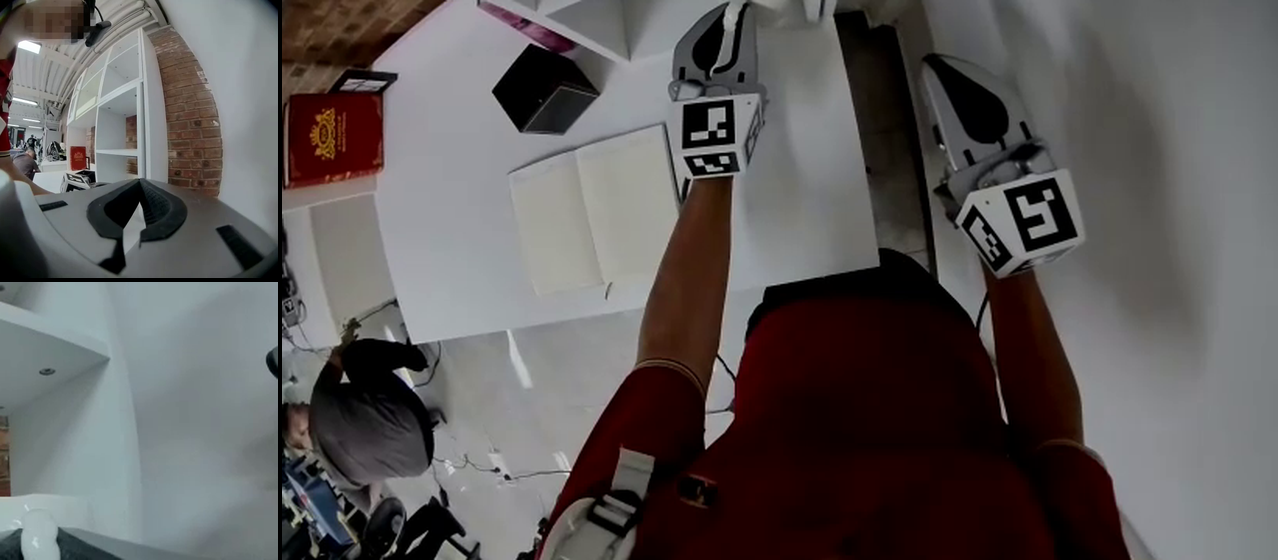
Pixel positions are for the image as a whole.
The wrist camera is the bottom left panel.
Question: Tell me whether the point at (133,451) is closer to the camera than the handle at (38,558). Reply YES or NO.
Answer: NO.

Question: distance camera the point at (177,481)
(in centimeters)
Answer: Roughly 51 cm.

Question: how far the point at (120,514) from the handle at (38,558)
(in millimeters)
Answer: Roughly 91 mm.

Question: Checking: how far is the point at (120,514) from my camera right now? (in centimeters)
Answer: Roughly 16 cm.

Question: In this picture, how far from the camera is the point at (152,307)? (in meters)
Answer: Roughly 0.58 m.

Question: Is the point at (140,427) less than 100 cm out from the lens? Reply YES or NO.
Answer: YES.

